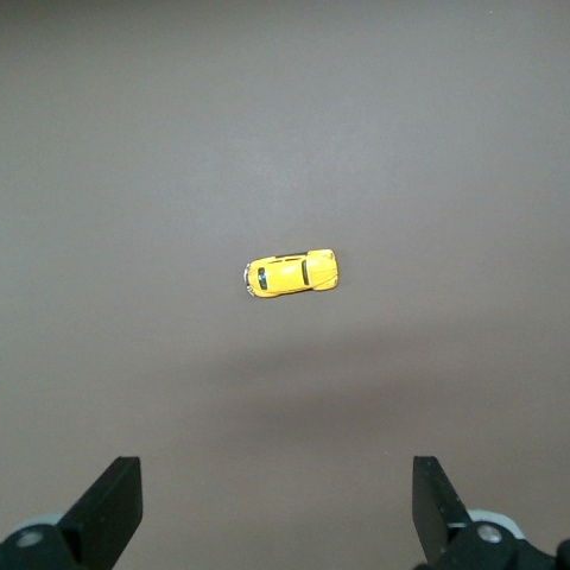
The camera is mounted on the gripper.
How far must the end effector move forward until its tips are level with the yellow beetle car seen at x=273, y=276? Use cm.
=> Around 37.4 centimetres
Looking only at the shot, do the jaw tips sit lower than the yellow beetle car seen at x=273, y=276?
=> Yes
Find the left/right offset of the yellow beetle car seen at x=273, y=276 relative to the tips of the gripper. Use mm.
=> 30 millimetres to the left
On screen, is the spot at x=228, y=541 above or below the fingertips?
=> Below
